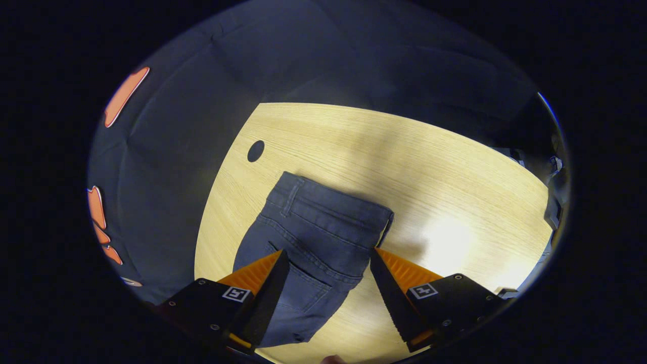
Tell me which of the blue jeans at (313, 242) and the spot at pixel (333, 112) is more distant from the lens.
Between the blue jeans at (313, 242) and the spot at pixel (333, 112), the object deeper in the scene is the spot at pixel (333, 112).
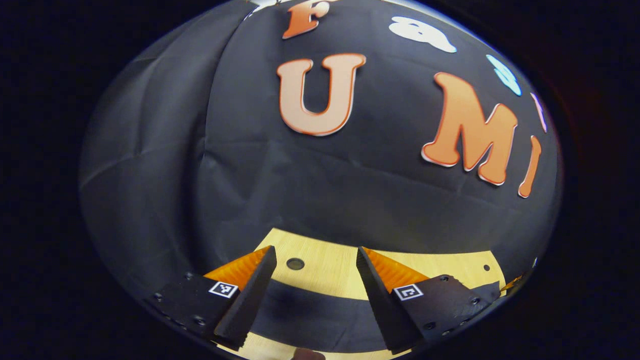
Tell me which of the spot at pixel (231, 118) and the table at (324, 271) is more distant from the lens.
Between the spot at pixel (231, 118) and the table at (324, 271), the object deeper in the scene is the spot at pixel (231, 118).
